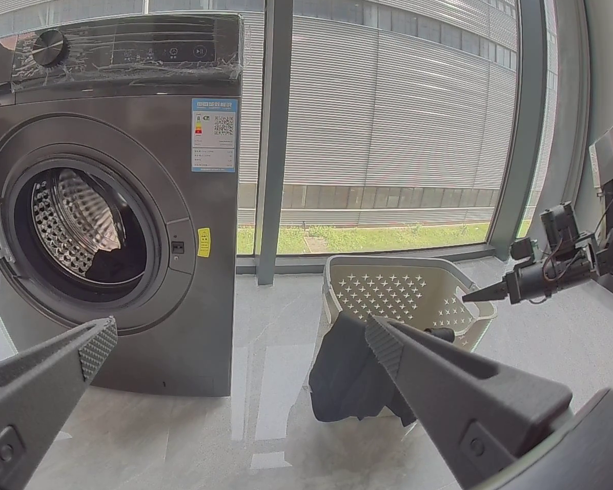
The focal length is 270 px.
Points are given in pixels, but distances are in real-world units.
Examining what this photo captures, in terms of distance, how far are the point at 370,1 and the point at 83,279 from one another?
1.37m

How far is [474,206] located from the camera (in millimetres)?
1529

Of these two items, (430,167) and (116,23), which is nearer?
(116,23)

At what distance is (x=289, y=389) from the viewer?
0.74 meters

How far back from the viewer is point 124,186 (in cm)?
34.7

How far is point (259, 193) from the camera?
100.5cm

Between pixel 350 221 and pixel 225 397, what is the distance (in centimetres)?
91.3

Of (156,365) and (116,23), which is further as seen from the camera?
(156,365)

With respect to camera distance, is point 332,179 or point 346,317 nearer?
point 346,317

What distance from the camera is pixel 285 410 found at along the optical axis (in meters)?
0.68

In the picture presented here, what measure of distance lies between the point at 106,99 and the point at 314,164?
0.90m

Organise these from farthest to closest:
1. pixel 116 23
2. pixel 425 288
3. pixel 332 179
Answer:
pixel 332 179 → pixel 425 288 → pixel 116 23

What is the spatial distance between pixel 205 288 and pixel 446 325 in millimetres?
651

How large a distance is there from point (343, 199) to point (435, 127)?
22.82 inches

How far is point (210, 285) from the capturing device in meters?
0.47

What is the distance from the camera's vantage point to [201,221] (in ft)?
1.33

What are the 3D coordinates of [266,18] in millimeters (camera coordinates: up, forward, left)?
(789, 721, 99)

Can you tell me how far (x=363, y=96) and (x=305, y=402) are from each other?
3.595 feet

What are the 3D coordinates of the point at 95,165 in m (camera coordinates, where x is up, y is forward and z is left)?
(0.113, 0.315, 0.325)

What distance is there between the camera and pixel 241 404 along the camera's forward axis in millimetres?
665

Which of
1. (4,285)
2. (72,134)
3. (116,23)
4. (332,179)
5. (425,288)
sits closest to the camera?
(116,23)

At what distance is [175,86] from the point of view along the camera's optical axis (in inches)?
11.54

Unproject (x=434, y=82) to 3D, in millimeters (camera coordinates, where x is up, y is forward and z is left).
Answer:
(704, 1071, -634)
